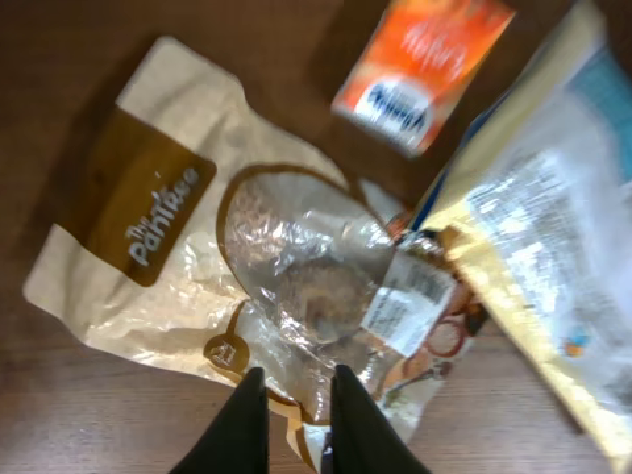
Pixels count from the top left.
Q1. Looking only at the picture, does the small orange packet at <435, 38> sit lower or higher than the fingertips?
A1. higher

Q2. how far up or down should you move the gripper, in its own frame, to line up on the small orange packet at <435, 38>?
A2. up by 6.8 centimetres

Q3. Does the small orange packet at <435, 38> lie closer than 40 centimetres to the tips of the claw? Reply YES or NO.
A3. YES

